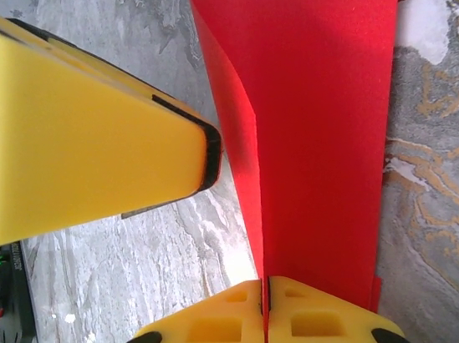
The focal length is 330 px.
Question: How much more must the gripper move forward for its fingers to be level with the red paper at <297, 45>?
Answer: 3.7cm

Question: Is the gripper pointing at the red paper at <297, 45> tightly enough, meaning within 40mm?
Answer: No

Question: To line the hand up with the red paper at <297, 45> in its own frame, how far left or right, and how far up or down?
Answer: 1.0cm right, 6.4cm up

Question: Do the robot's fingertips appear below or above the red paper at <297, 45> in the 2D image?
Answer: Below

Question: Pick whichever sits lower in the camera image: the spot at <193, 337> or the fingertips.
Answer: The spot at <193, 337>

